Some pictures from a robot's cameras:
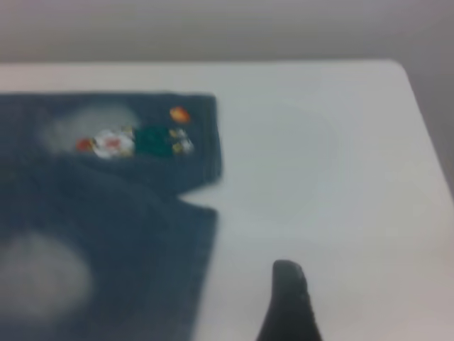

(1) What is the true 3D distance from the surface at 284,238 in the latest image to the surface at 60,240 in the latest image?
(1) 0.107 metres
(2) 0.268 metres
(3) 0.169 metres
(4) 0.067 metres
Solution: 2
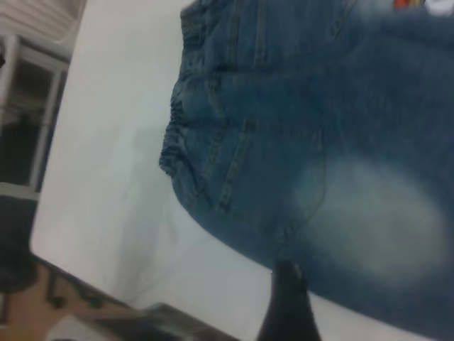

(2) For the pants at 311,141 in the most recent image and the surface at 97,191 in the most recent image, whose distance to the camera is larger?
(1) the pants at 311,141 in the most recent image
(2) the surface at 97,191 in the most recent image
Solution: 2
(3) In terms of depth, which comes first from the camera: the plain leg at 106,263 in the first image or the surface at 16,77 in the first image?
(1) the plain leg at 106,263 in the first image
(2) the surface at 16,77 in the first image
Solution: 1
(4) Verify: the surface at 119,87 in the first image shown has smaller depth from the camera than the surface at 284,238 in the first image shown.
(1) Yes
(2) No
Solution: 2
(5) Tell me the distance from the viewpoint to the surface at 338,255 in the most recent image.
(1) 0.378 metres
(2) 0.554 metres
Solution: 1
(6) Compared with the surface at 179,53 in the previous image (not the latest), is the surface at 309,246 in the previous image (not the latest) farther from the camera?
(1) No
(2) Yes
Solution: 1
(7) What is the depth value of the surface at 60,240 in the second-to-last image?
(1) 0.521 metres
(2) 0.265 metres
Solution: 1
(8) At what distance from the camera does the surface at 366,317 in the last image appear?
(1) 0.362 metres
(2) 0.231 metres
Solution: 1
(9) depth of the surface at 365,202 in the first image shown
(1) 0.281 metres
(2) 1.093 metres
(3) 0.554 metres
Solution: 3
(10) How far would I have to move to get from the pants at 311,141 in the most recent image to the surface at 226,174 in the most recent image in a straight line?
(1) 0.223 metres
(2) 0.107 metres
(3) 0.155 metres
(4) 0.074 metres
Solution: 2
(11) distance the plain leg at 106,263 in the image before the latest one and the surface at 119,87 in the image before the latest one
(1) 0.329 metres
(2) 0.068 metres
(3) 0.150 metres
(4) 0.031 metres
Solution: 1
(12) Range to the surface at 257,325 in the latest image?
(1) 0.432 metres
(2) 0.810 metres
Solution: 1
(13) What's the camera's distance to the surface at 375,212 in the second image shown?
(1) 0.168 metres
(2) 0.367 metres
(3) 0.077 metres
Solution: 2
